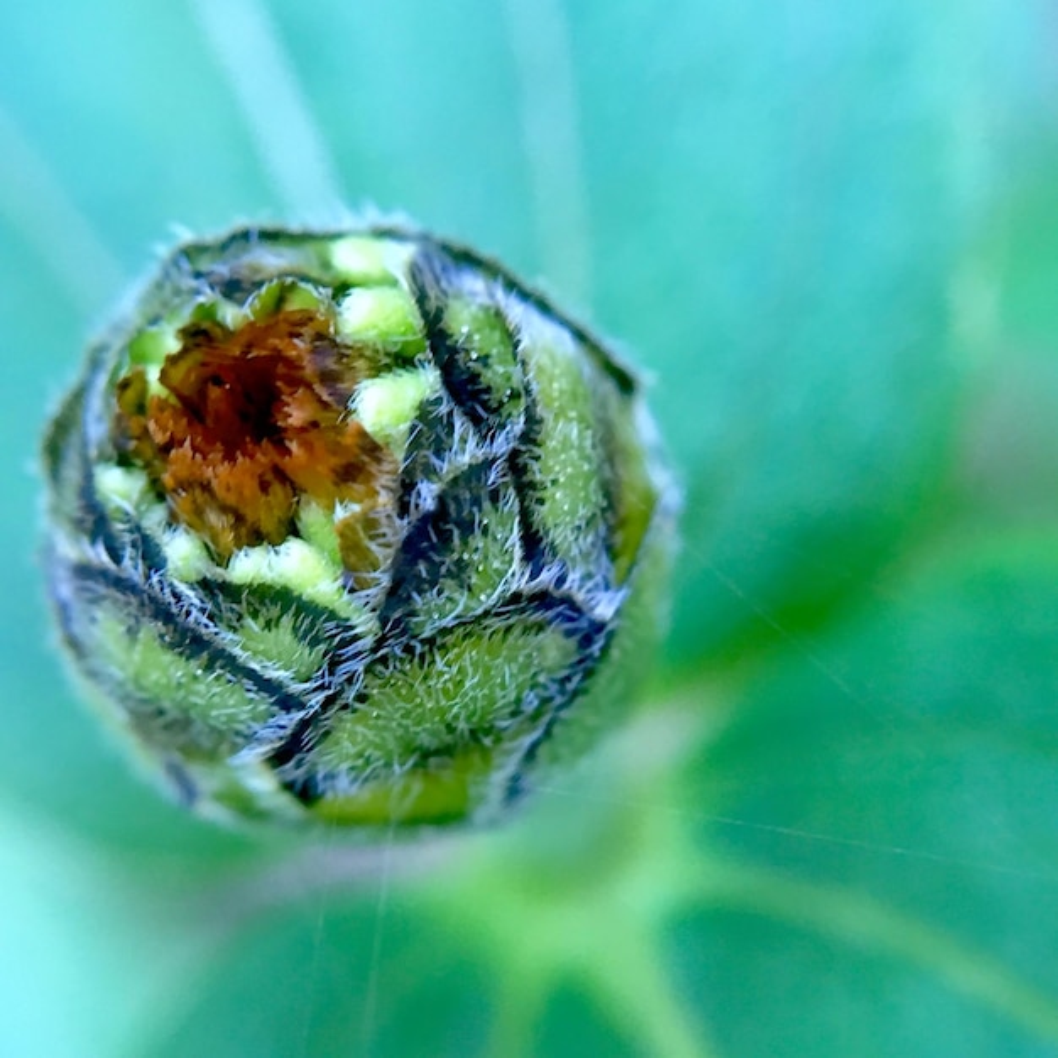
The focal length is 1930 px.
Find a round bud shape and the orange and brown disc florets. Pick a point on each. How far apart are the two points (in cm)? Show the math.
Round bud shape: at (354, 528), depth ~ 4.1 cm
Orange and brown disc florets: at (254, 431), depth ~ 4.1 cm
Gap across the image ~ 0.3 cm
Depth gap = 4.1 - 4.1 = 0.0 cm
Distance = sqrt(gap across the image**2 + depth gap**2) = sqrt(0.3**2 + 0.0**2) = 0.3 cm
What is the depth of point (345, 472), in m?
0.04
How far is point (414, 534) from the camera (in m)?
0.04
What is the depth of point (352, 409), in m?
0.04
